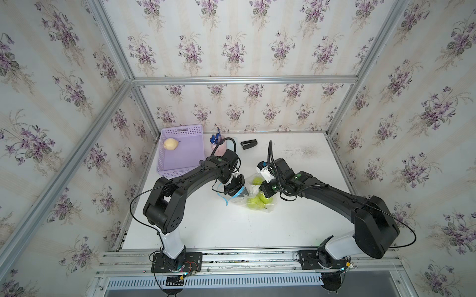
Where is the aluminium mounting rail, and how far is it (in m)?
(252, 269), 0.737 m
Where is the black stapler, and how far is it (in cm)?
(249, 143), 113.7 cm
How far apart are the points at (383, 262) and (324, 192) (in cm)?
52.7
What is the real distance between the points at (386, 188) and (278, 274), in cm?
62.7
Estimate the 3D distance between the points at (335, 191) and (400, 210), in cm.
48.2
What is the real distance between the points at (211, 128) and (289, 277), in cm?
92.7
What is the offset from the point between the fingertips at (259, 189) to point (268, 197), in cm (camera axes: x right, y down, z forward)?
2.3, 0.9, -11.0
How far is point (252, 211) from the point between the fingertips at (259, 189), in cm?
11.4
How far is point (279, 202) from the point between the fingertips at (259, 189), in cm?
14.4
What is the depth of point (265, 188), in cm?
75.3
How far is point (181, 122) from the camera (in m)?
1.21
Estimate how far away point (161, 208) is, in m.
0.49
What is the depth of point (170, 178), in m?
0.51
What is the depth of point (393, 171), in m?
0.79
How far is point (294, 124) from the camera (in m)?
1.24
